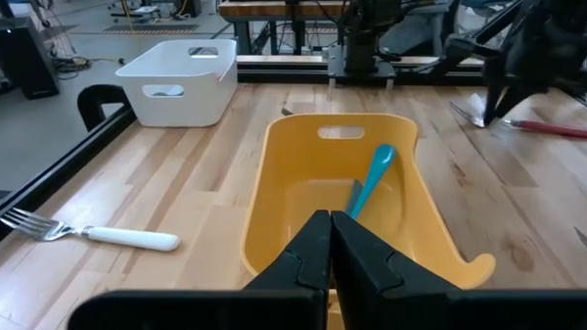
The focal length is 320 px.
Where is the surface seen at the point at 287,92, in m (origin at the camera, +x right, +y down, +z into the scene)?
(-0.011, -0.132, 0.584)

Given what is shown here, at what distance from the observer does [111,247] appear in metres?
0.29

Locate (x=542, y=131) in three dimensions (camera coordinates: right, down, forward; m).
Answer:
(0.355, -0.048, 0.437)

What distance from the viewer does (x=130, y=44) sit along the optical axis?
4.05 metres

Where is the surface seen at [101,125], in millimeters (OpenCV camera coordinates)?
(-269, -55, 451)

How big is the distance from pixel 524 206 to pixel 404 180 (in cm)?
13.0

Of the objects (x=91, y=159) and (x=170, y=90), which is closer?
(x=91, y=159)

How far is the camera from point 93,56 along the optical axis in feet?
12.00

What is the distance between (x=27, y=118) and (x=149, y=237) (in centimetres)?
306.2

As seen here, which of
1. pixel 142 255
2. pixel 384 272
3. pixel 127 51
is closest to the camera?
pixel 384 272

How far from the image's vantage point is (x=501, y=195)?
0.33 metres

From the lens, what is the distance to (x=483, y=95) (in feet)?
1.79

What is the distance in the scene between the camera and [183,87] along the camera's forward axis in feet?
1.44

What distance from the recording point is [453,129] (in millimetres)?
452

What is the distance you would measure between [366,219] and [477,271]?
0.14 meters

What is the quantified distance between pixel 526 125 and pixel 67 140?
2.67 metres

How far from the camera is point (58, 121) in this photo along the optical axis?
2516 millimetres

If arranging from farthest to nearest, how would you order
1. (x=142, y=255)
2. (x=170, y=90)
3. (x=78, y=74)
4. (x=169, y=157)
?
(x=78, y=74), (x=170, y=90), (x=169, y=157), (x=142, y=255)

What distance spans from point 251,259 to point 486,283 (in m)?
0.19

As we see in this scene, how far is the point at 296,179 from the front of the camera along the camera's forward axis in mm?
350

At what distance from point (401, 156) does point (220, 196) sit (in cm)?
19.6

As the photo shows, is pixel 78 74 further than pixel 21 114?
Yes
